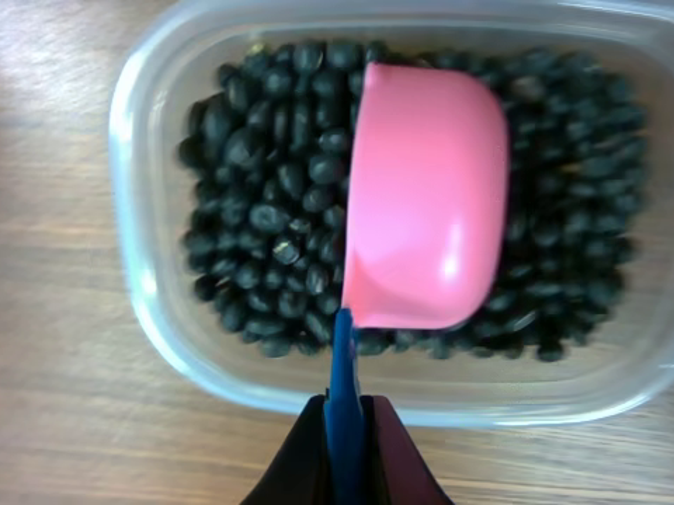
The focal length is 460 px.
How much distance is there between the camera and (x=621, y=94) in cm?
12.5

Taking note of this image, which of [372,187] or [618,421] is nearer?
[372,187]

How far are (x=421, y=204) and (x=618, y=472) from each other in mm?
209

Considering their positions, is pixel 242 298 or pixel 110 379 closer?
pixel 242 298

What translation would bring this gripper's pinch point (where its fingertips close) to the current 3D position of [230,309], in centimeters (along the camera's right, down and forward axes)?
(-3.6, -1.7, 4.8)

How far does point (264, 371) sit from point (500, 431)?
121 millimetres

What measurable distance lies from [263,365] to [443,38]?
16.4 centimetres

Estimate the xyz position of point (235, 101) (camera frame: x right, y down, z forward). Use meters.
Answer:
(-0.029, -0.043, 0.130)

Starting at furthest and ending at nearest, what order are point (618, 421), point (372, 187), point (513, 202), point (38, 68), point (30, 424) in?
1. point (30, 424)
2. point (618, 421)
3. point (38, 68)
4. point (513, 202)
5. point (372, 187)

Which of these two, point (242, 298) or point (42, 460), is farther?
point (42, 460)

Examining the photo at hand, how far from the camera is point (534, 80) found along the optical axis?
0.128 m

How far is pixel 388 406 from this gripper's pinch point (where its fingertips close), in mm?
13

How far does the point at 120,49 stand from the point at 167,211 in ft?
0.214

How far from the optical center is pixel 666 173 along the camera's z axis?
174 mm

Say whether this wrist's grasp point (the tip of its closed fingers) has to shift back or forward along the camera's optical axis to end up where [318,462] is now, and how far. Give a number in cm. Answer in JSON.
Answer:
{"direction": "back", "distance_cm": 2.9}

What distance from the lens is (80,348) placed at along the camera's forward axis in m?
0.229

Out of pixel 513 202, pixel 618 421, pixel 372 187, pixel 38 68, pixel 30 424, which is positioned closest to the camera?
pixel 372 187

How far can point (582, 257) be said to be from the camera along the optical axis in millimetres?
138

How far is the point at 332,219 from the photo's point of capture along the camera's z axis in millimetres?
137

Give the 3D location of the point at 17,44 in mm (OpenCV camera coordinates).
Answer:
(-125, -82, 180)

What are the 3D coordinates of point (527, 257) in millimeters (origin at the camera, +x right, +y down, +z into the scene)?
(59, 2, 140)

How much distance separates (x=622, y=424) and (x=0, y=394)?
0.319m

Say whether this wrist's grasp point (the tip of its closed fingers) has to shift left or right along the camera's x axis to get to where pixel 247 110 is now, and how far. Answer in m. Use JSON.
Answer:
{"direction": "left", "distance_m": 0.028}

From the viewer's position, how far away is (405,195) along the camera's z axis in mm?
113

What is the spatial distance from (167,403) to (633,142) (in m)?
0.232

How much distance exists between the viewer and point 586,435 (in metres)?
0.221

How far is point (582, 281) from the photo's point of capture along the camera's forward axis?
138 mm
